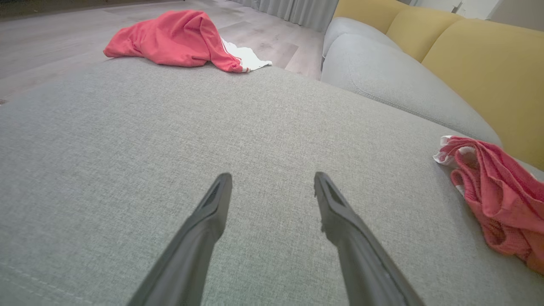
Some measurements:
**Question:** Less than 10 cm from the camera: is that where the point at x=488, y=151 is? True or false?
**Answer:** false

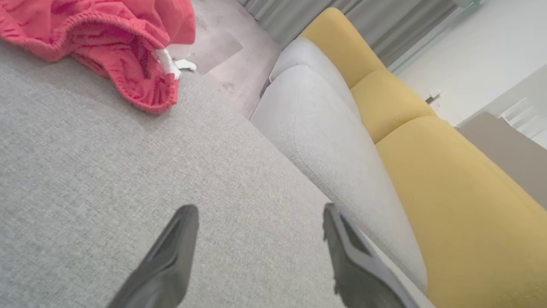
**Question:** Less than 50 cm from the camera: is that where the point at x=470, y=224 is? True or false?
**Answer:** false

